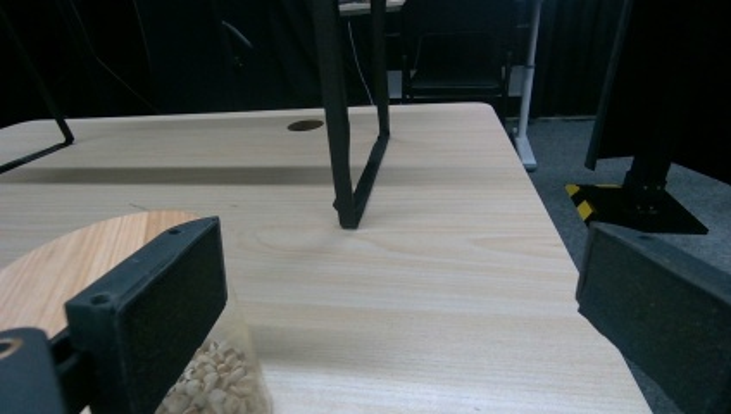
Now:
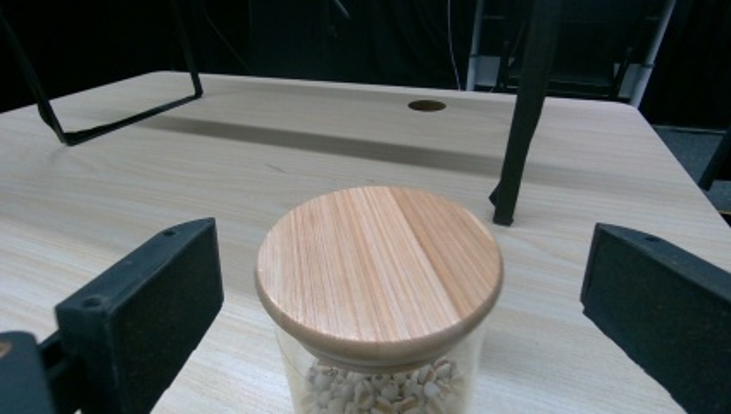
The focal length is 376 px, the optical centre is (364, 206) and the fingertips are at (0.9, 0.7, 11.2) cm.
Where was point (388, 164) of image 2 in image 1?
[253, 186]
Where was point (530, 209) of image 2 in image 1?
[378, 210]
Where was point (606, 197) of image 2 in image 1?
[447, 189]
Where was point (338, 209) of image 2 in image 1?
[85, 240]
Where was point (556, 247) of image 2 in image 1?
[393, 242]
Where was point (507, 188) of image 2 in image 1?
[343, 195]
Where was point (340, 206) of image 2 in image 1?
[89, 237]
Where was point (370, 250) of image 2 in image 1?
[89, 273]
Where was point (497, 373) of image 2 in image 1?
[313, 368]
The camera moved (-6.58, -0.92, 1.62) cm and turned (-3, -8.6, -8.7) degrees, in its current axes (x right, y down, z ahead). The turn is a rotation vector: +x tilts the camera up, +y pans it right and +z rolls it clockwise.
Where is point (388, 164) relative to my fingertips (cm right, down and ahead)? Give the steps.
Match in image 1: (253, 186)
Lens distortion: small
Without the rotation = (253, 186) rotated by (3, 8.6, 8.7) degrees = (317, 155)
Disparity in x = 317 − 388 = -71 px
Pixels from centre = 317 − 364 = -47 px
Depth = (focal length × move right − pixels from centre × move ahead) / disparity = (376 × (-6.58) − (-47) × 1.62) / (-71) = (-2474.08 − (-76.14)) / (-71) = -2397.94 / (-71) = 33.8 cm
Right of the camera = (x − centre x) × depth / focal length = (388 − 364) × 33.8 / 376 = 2.2 cm
Down from the camera = (y − centre y) × depth / focal length = (164 − 206) × 33.8 / 376 = -3.8 cm
Offset = (right, down, depth) − fingertips = (2.2, -3.8, 33.8) − (0.9, 0.7, 11.2) = (1.3, -4.5, 22.6) cm
Would the fingertips close on that exact spot? no
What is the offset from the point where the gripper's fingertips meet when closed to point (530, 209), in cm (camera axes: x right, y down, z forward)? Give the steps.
Match in image 1: (378, 210)
Lens distortion: small
Without the rotation = (378, 210) rotated by (3, 8.6, 8.7) degrees = (436, 197)
Disparity in x = 436 − 530 = -94 px
Pixels from centre = 436 − 364 = 72 px
Depth = (focal length × move right − pixels from centre × move ahead) / disparity = (376 × (-6.58) − 72 × 1.62) / (-94) = (-2474.08 − 116.64) / (-94) = -2590.72 / (-94) = 27.6 cm
Right of the camera = (x − centre x) × depth / focal length = (530 − 364) × 27.6 / 376 = 12.2 cm
Down from the camera = (y − centre y) × depth / focal length = (209 − 206) × 27.6 / 376 = 0.2 cm
Offset = (right, down, depth) − fingertips = (12.2, 0.2, 27.6) − (0.9, 0.7, 11.2) = (11.3, -0.5, 16.4) cm
Would the fingertips close on that exact spot? no
